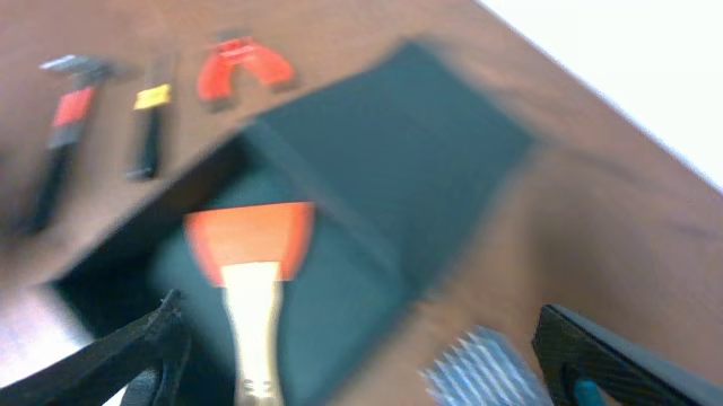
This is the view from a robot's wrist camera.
Would the wooden handle at (254, 289) remain out ahead of the end effector after it moves 0.09 meters forward?
=> Yes.
For the next grasp on the wooden handle at (254, 289), shift left or shift right? Tell me briefly.
=> From what I can see, left.
